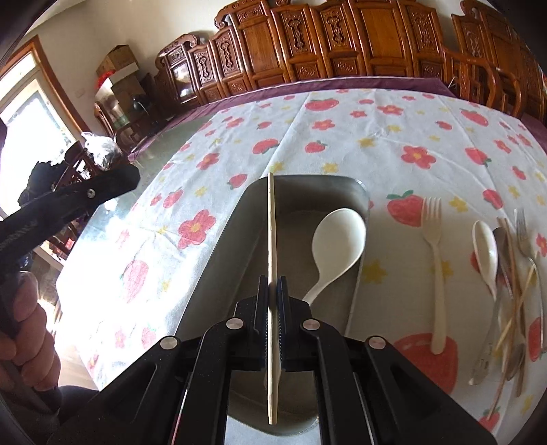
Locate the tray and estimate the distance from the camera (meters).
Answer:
[219,253], 0.184 meters

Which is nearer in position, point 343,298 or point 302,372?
point 302,372

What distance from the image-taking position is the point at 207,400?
41 mm

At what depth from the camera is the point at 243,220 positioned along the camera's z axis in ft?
0.70

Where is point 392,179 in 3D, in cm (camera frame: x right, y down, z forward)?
(15.2, -6.6, 23.0)

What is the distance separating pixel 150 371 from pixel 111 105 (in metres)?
2.13

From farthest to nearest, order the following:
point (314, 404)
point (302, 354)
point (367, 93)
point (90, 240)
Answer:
point (90, 240) > point (367, 93) > point (314, 404) > point (302, 354)

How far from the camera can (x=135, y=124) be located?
1289mm

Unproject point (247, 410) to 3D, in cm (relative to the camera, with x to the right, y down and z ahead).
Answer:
(-2.1, 15.6, 13.3)

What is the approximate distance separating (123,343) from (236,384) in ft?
0.62

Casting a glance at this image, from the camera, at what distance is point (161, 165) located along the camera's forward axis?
0.52 meters

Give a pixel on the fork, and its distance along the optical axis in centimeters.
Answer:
(438, 285), 14.3 centimeters

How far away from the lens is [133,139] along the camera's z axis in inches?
51.47

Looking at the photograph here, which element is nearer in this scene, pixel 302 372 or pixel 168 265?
pixel 302 372

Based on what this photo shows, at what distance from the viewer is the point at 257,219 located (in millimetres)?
235

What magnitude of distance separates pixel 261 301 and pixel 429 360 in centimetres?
15.3

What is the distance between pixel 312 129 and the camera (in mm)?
357

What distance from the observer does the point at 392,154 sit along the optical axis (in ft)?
0.84

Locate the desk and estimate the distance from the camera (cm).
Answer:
(376, 137), 28.8 cm

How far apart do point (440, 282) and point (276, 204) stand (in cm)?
19.6
